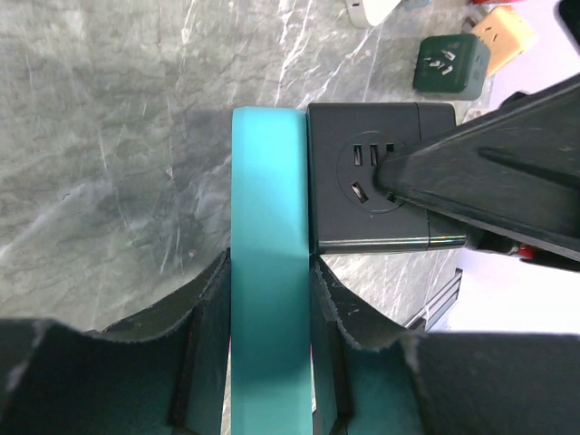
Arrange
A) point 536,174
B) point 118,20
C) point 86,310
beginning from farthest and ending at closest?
point 86,310, point 118,20, point 536,174

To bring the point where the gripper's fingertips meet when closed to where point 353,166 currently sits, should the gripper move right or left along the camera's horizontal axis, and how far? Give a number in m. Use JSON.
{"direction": "right", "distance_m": 0.030}

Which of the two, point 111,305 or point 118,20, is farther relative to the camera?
point 111,305

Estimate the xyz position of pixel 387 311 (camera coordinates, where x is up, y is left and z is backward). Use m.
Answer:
(-0.131, -0.141, -0.505)

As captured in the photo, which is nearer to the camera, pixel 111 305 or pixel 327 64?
pixel 111 305

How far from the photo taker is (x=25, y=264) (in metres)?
0.16

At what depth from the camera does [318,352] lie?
102 mm

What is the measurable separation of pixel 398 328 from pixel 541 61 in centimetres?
66.8

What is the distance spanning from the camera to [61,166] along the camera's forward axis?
0.536 ft

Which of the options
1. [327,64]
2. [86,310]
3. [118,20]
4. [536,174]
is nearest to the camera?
[536,174]

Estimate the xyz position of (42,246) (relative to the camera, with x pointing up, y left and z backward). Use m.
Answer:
(-0.012, 0.117, -0.166)

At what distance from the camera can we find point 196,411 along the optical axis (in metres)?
0.08

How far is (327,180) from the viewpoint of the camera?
0.429 feet

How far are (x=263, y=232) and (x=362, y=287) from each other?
0.32m

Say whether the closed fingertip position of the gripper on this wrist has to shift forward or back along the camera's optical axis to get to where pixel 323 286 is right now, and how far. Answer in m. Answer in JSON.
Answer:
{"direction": "back", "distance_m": 0.043}

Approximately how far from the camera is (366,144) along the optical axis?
13.3cm

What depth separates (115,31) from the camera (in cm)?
16.5

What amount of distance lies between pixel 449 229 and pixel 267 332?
7.6 cm

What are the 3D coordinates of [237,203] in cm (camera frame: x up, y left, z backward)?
(0.6, 1.9, -13.2)

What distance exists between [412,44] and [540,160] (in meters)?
0.30

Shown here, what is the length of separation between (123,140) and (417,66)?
32.5 centimetres

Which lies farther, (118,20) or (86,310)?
(86,310)

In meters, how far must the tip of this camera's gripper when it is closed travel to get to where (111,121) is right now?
0.11

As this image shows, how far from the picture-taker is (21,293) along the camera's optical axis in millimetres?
165

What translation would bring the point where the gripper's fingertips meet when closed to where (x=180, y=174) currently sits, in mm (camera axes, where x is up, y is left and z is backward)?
(45, 58, -61)

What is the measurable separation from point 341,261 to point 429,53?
23.8 centimetres

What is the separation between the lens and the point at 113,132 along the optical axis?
176 millimetres
